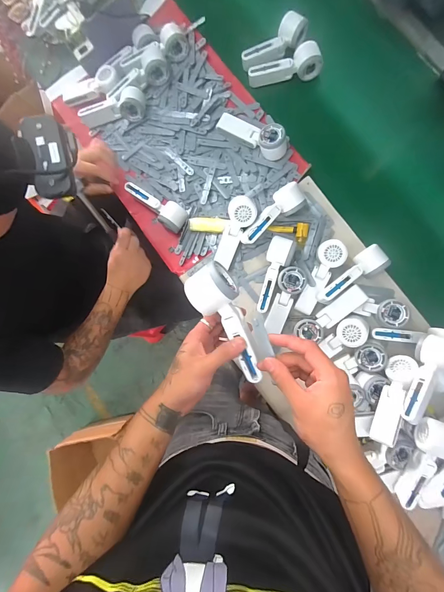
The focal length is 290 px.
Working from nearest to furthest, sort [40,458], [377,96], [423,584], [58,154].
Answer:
[423,584] → [58,154] → [377,96] → [40,458]

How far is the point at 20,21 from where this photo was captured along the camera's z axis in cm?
80.7

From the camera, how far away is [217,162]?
27.36 inches

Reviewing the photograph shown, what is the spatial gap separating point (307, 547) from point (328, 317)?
401mm

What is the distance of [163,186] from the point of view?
713mm

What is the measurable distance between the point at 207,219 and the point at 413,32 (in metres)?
0.641

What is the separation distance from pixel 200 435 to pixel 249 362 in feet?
0.816

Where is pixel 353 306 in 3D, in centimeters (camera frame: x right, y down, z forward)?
(26.8, 2.2, 60.0)

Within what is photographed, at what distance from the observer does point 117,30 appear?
682 mm

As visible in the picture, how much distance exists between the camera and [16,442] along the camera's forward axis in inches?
59.34

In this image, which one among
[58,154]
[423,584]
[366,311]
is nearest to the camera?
[423,584]

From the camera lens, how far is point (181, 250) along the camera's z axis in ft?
2.305

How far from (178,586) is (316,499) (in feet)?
0.670

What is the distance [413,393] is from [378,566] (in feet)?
1.011

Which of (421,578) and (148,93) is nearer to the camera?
(421,578)

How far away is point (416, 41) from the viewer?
0.684 m

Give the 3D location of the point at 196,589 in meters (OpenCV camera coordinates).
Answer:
(-0.020, 0.228, 0.228)

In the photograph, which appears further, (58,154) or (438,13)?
(438,13)

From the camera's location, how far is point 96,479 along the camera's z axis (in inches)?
13.69

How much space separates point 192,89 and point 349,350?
2.308 ft

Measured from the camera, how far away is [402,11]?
66.1 centimetres

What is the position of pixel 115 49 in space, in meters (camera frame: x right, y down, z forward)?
(-0.256, -0.593, 0.706)

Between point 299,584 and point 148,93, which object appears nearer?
point 299,584
